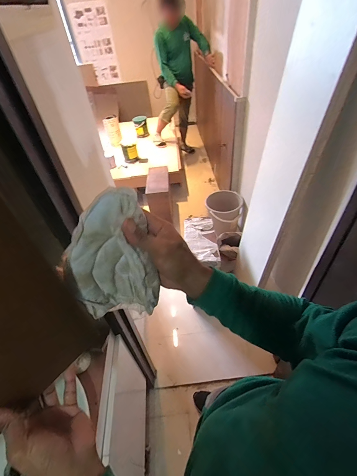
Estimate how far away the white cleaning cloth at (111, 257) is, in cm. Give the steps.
Edge pixels: (111, 188), (111, 312)
True span ≈ 18.7 cm
Span in the image = 312 − 188 = 124 px
Focal length ≈ 240 px
Distance from the camera = focal length × true span / span in the image = 240 × 18.7 / 124 = 36.2 cm
